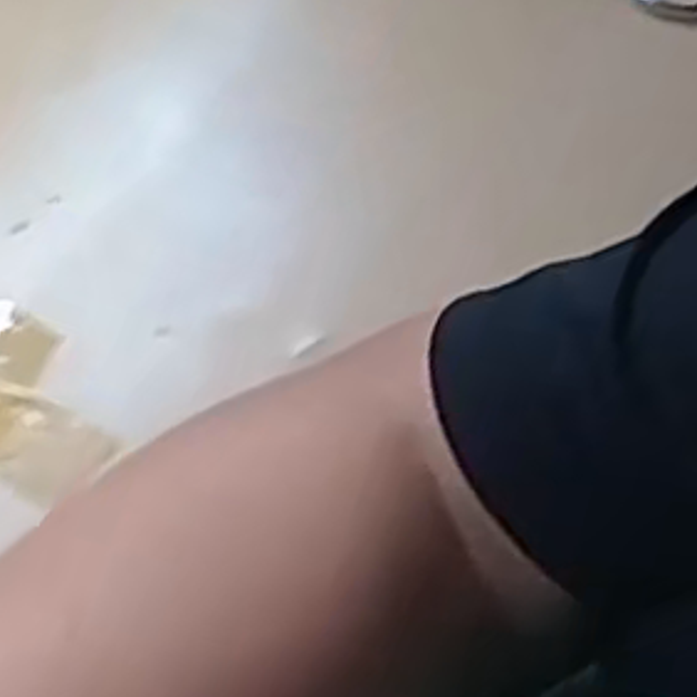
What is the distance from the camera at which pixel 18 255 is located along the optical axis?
0.53 metres

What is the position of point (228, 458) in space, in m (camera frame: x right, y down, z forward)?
(-0.024, 0.022, 0.292)

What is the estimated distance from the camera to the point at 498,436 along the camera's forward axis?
287mm

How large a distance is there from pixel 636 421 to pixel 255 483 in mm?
75

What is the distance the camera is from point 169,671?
27.0 cm

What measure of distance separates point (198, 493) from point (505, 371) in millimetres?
66

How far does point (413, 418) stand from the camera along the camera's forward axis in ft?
0.96

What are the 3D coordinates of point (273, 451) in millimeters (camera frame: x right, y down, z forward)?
(-15, 21, 291)

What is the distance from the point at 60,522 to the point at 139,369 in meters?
0.23

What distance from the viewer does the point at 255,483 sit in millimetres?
286

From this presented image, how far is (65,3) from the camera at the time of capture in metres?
0.59

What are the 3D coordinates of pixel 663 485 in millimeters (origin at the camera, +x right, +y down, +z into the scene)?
(56, 24, 264)

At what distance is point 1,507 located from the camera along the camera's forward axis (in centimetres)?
48.6

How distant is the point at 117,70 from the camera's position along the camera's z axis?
58.2 cm

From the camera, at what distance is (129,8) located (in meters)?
0.59

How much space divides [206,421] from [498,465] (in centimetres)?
6.2
